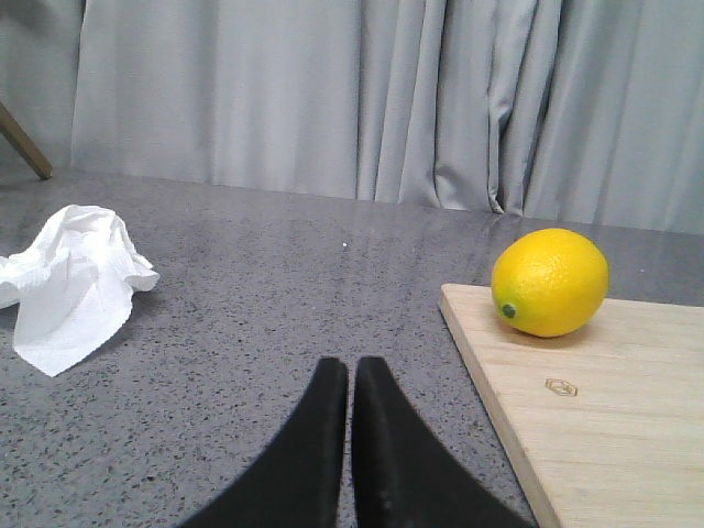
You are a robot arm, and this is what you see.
The actual distance between the lemon at column 548, row 282 and the crumpled white tissue at column 68, row 284 is close to 29.5 cm.
From the lens, the spot at pixel column 295, row 62 is about 69.1 cm away.
The vector from the spot at pixel column 206, row 290 to the spot at pixel column 360, row 171 has a length of 37.8 cm.
